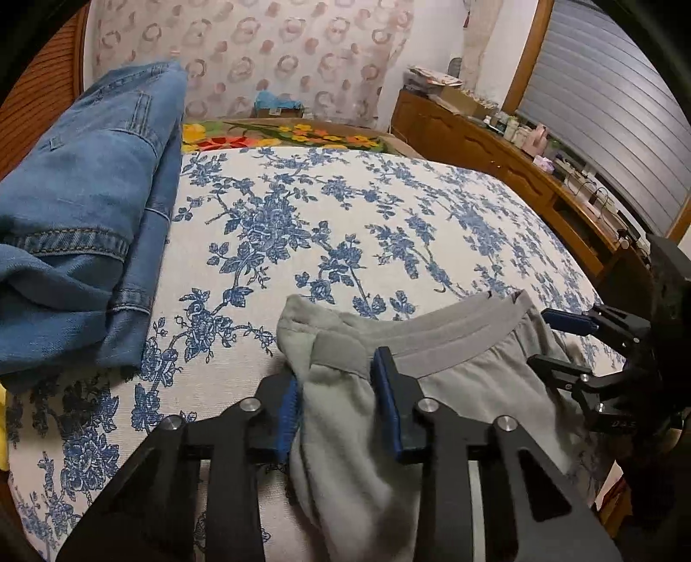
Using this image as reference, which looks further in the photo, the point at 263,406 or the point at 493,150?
the point at 493,150

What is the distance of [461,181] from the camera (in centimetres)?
34.1

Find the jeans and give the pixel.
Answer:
[81, 242]

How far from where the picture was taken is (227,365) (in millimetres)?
116

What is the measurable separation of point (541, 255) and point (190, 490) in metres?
0.39

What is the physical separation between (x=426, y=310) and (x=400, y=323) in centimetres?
2.8

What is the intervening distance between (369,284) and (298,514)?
0.13 m

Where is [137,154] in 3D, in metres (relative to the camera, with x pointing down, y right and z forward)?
(-0.072, -0.106, 0.098)

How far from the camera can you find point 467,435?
63 millimetres

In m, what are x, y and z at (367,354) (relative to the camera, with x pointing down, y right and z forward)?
(0.027, 0.012, 0.113)

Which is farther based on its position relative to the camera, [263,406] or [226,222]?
[226,222]

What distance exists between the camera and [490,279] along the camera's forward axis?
8.13 inches

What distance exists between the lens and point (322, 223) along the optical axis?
197 mm

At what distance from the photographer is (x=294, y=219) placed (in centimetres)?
19.3

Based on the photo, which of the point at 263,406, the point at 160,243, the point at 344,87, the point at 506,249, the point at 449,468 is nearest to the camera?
the point at 449,468

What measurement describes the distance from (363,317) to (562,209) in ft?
4.72

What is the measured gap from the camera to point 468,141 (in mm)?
1311

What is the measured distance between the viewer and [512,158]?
3.543 feet
